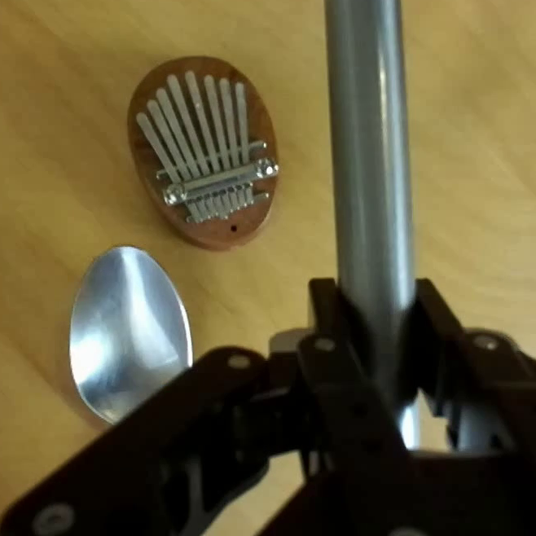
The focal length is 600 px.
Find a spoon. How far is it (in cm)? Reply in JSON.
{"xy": [130, 329], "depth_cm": 20.8}
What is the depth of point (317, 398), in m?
0.102
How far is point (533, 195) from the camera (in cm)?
24.1
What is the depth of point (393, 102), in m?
0.144
